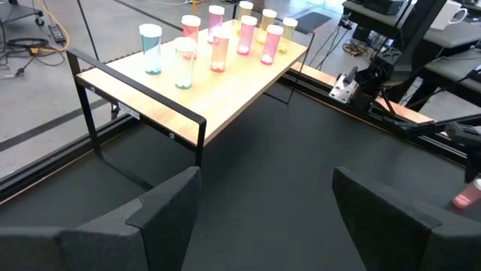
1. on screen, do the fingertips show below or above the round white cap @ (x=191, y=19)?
Below.
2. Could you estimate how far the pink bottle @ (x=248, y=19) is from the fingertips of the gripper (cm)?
About 37.9 cm.
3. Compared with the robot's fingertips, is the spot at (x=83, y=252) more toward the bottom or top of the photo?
Bottom.
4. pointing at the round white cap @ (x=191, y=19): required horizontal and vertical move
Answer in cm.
8.9 cm left / 9.8 cm up.
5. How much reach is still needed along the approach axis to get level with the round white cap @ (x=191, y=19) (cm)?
About 30.9 cm.
